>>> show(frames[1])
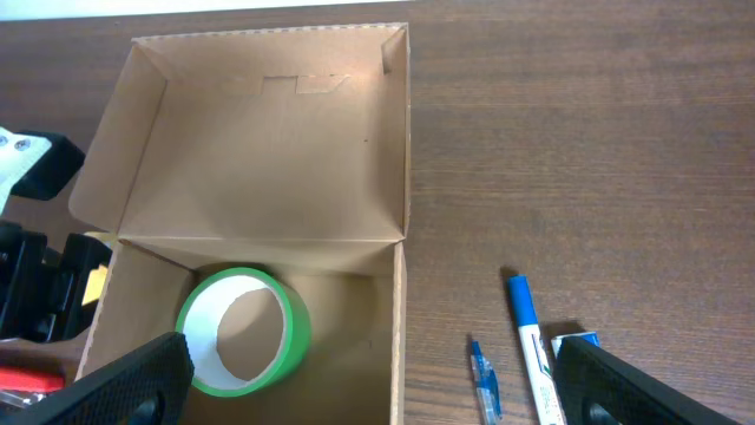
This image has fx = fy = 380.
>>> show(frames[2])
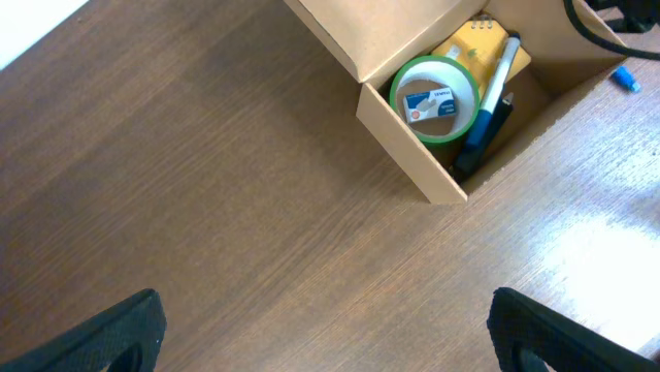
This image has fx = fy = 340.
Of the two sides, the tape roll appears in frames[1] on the left.
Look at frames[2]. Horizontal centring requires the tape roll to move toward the left.
